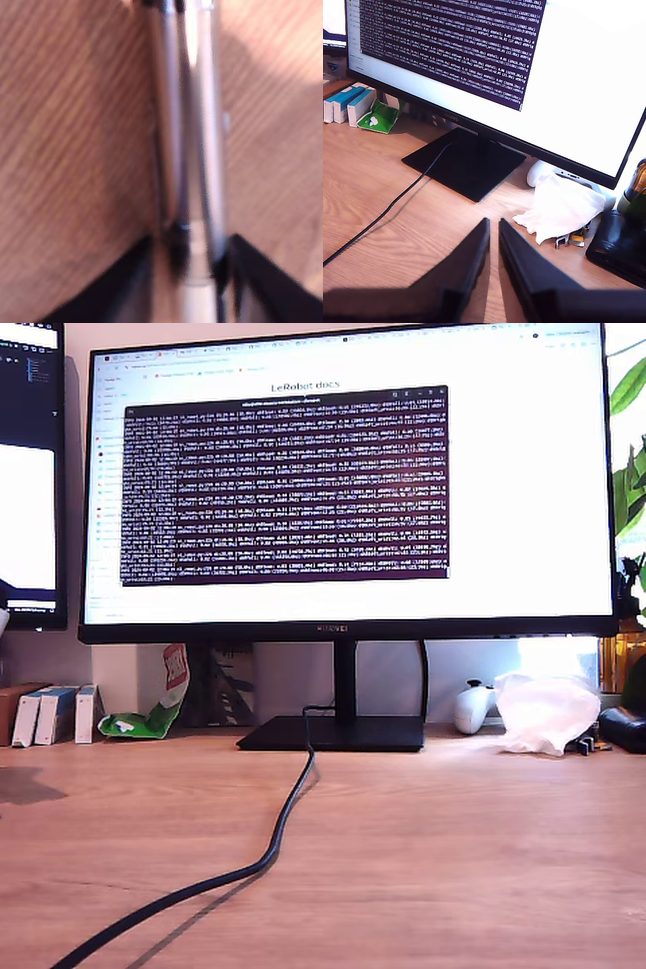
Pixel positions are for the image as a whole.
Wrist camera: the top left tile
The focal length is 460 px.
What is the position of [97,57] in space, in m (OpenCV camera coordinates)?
(-0.016, -0.026, 0.117)

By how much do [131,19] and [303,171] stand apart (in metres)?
0.071

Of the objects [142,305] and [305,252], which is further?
[305,252]

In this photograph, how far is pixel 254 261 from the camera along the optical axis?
11.2 cm

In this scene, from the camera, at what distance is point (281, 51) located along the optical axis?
124 mm

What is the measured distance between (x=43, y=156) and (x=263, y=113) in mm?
63

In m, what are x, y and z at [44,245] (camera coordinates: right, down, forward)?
(-0.035, 0.025, 0.139)

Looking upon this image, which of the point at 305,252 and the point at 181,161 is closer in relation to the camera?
the point at 181,161

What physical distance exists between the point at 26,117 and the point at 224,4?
5.8 cm

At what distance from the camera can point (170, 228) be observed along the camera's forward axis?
0.125m

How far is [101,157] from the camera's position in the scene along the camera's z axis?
129mm

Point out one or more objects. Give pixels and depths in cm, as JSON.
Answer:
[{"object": "silver ridged pointer", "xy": [185, 102], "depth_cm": 11.0}]

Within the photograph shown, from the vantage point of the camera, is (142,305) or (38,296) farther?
(38,296)

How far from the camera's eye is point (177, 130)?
113 mm

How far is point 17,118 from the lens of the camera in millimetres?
120

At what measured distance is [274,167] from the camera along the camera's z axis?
5.57 inches

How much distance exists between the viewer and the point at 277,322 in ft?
0.282

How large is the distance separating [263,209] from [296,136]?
2.7cm
